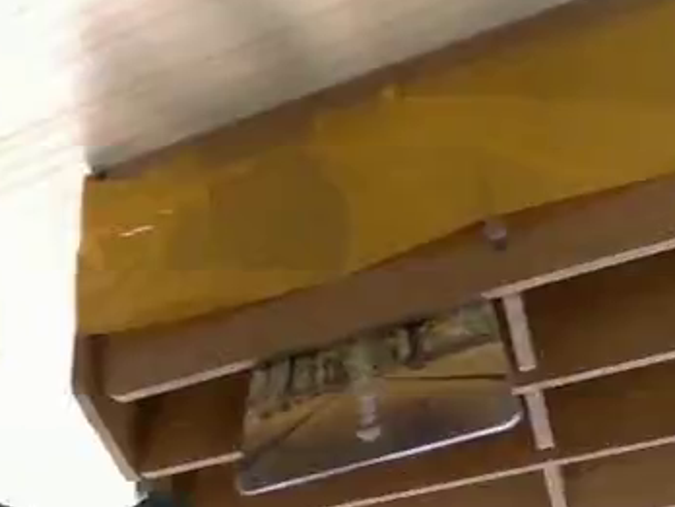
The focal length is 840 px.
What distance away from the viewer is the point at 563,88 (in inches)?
7.83

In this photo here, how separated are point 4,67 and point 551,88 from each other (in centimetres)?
12.9

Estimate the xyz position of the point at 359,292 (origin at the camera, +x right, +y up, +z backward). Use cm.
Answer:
(0.5, -0.9, -18.8)

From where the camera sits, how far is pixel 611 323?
194mm

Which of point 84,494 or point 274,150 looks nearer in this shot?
point 274,150

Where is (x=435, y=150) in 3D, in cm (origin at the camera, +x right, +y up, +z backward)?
(2.2, 2.3, -20.1)

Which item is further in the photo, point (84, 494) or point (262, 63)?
point (84, 494)

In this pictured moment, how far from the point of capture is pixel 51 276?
26.5 cm

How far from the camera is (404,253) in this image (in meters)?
0.190

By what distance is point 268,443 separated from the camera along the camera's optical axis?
0.164m

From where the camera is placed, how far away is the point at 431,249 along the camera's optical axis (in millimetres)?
188

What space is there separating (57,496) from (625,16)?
1.114 feet

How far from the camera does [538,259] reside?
0.586ft

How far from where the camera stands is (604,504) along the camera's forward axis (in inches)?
8.54

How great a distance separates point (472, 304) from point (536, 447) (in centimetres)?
5.0

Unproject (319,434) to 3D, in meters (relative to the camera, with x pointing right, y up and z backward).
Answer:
(-0.004, -0.035, -0.161)

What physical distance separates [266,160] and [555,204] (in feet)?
0.238

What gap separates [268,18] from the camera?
0.203 m

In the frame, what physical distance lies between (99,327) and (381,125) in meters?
0.084

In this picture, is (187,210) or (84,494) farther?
(84,494)

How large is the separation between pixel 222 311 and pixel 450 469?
0.071m
